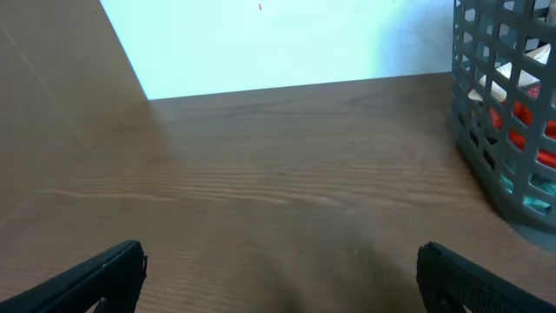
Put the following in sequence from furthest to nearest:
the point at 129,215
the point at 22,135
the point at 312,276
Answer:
the point at 22,135
the point at 129,215
the point at 312,276

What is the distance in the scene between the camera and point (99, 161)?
52.2 centimetres

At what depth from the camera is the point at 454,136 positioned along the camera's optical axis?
387 millimetres

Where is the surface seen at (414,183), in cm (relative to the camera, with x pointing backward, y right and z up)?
(-33.3, 16.0, -3.1)

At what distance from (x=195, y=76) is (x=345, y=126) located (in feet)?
1.311

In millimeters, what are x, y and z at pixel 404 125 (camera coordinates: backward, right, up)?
(-432, 190, 48)

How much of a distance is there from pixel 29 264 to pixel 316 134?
42.1 centimetres

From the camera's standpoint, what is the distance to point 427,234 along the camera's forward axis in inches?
10.84

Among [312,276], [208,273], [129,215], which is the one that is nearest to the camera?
[312,276]

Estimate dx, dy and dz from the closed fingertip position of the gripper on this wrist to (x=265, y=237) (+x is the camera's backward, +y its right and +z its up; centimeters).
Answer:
(-21.4, -1.5, -5.5)

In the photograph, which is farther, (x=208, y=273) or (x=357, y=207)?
(x=357, y=207)

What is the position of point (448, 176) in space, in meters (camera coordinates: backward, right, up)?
(-0.332, 0.200, -0.023)

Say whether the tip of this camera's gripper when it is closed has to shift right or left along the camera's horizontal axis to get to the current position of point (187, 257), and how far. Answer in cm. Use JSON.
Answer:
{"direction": "left", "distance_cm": 10.1}

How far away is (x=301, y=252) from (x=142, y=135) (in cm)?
44.6

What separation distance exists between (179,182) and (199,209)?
79 millimetres

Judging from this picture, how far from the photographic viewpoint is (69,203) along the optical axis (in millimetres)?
432

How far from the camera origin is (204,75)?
26.19 inches

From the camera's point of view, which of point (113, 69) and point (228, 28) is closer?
point (228, 28)

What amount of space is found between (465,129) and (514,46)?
138mm

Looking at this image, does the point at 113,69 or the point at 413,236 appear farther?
the point at 113,69

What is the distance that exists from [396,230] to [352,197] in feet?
0.209

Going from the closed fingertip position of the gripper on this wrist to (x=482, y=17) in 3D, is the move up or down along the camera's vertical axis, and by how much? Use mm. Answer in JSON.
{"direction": "up", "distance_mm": 159}

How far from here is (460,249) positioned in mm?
256

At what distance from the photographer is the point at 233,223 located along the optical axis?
335 mm

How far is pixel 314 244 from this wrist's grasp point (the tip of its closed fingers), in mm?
206

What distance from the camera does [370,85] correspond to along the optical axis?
564 millimetres

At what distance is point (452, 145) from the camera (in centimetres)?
37.4
